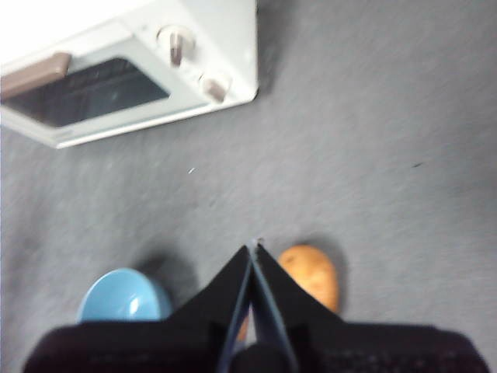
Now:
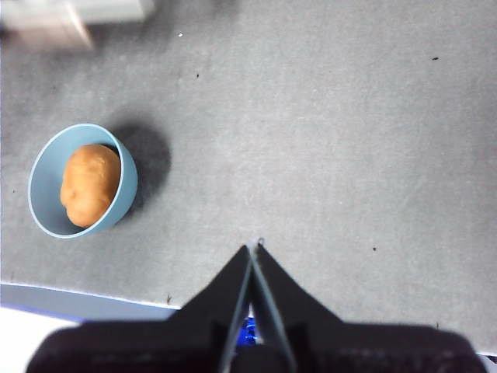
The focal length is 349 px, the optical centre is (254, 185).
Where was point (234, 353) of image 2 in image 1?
on the gripper
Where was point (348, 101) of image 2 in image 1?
[348, 212]
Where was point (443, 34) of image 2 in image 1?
[418, 143]
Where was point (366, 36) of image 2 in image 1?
[351, 152]
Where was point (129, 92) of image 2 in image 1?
[153, 227]
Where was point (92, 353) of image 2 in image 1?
on the gripper
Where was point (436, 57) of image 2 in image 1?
[418, 164]
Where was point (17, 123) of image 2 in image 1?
[57, 266]
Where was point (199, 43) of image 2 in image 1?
[208, 175]
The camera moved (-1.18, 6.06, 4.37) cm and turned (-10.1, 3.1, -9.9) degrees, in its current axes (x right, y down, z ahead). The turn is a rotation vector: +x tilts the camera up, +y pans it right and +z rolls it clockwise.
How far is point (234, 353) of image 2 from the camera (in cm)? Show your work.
Same point in image 1: it moves with the camera, so can't triangulate
Depth by eye ~ 8.0 cm
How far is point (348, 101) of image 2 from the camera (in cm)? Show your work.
Same point in image 1: (348, 212)
Lens distortion: small
Without the rotation = (348, 212) rotated by (10.1, -3.1, 9.9) degrees = (327, 165)
Parallax in y = 165 - 101 = 64 px
Pixels from centre = 165 - 185 = -20 px
Depth = (focal length * move down - pixels from centre * move ahead) / parallax = (349 * 6.06 - (-20) * 4.37) / 64 = (2114.94 - (-87.4)) / 64 = 2202.34 / 64 = 34.4 cm
